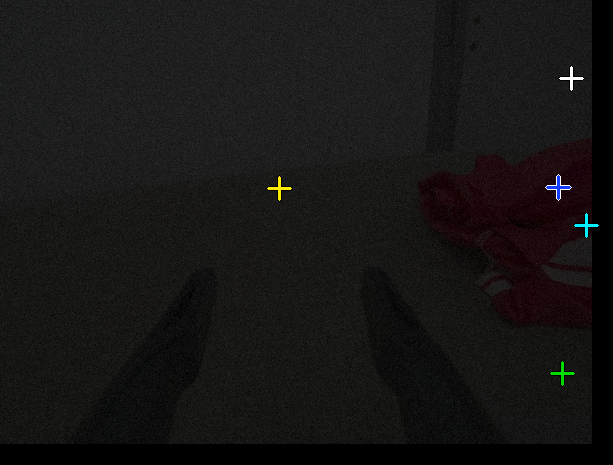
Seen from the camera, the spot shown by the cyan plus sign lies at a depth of 23.7 cm.
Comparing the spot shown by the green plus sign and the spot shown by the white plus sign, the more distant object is the spot shown by the white plus sign.
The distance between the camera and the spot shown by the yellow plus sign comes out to 40.2 cm.
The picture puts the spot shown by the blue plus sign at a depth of 24.4 cm.
